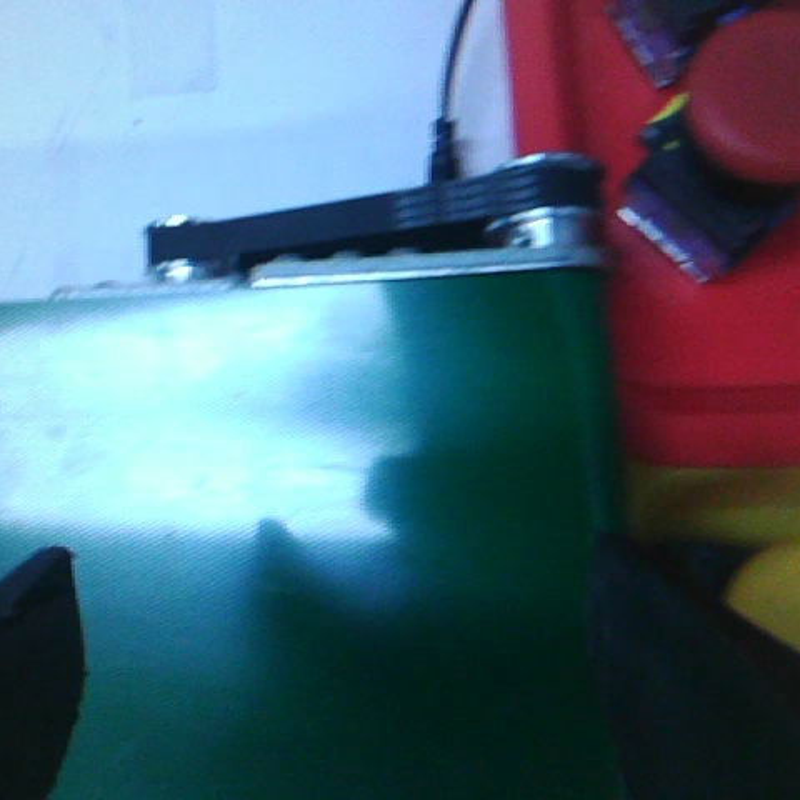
Operator: image from the wrist: is it up or down to get on the red button at (775, 84)
1: up 2: down
Robot: 1
Operator: Tell me how far into the scene the red plastic tray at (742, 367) sits, measured from the camera.
1: 0.134 meters 2: 0.077 meters 3: 0.044 meters 4: 0.234 meters
Robot: 4
Operator: What's the forward offset of the red button at (775, 84) from the fingertips along the tool axis?
1: 0.084 meters 2: 0.042 meters 3: 0.167 meters
Robot: 1
Operator: My fingers vs the red button at (775, 84): how far apart, left to right?
1: right by 0.088 meters 2: left by 0.088 meters
Robot: 1
